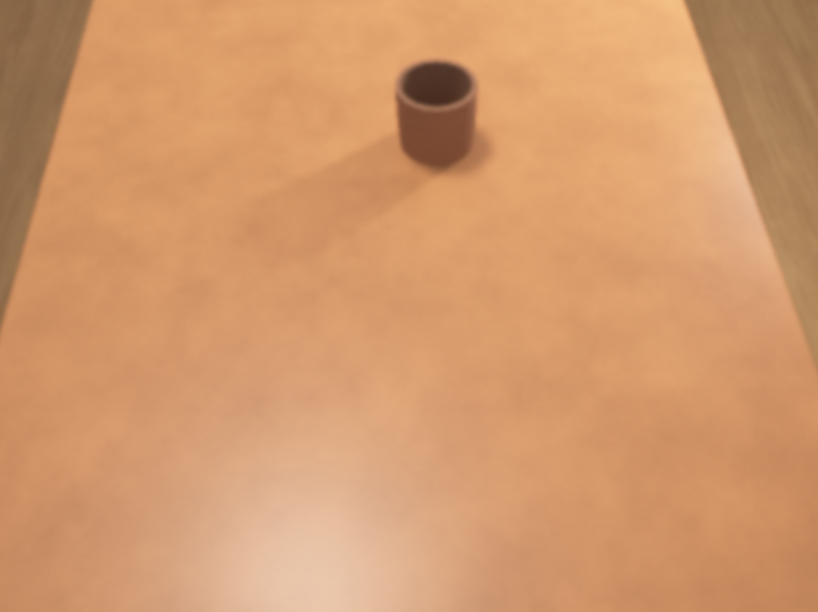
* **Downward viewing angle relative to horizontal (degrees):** 50 deg
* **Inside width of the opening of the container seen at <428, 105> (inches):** 2.2 in
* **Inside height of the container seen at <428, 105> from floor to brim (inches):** 2.0 in
